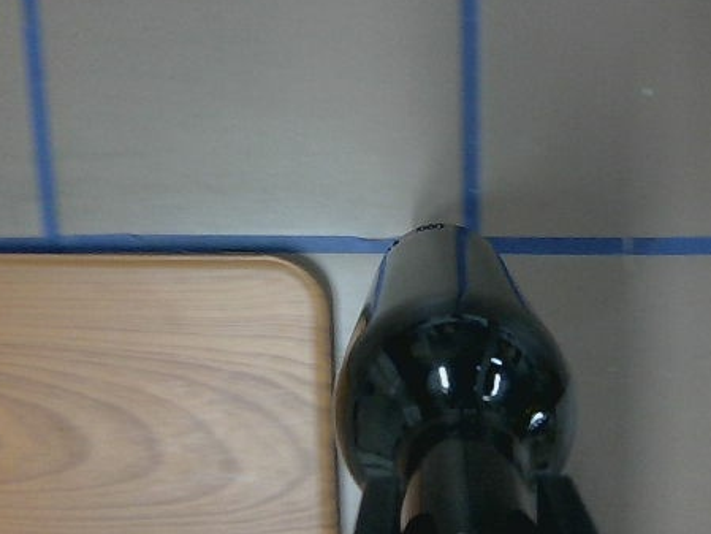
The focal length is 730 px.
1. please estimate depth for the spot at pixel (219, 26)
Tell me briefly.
About 16.1 inches.
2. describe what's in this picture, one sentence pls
A glossy dark bottle-shaped object is at the gripper, next to a rounded-corner wood-grain panel, over a grey surface marked with blue lines.
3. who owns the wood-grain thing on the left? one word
Unknown
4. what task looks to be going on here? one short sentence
The gripper seems to be picking up or placing a dark bottle.
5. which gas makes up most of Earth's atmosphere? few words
Nitrogen, about 78%
